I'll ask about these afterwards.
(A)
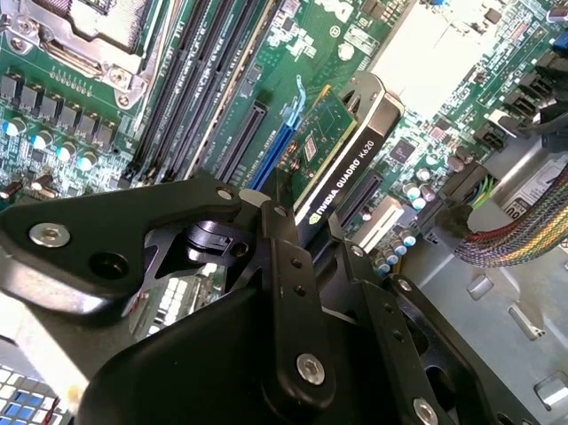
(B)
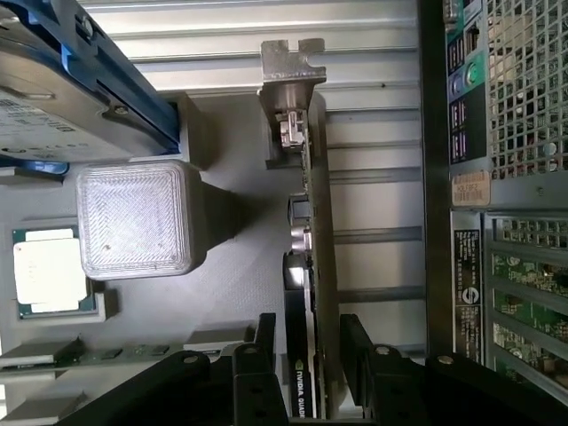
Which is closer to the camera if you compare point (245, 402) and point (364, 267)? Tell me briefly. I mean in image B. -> I'd say point (245, 402).
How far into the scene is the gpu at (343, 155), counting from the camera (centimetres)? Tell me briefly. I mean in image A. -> Roughly 12.4 centimetres.
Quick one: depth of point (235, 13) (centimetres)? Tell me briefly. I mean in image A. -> Roughly 17.3 centimetres.
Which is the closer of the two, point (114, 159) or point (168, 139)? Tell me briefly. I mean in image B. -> That would be point (168, 139).
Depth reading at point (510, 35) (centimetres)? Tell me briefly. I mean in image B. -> I'd estimate 15.2 centimetres.
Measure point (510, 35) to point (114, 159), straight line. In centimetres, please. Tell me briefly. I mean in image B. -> About 21.5 centimetres apart.
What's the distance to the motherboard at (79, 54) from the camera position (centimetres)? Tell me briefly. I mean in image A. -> I'd estimate 17.9 centimetres.
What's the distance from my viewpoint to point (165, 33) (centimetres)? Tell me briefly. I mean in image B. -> Depth: 22.8 centimetres.
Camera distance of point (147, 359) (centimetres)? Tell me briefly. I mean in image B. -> Close to 20.7 centimetres.
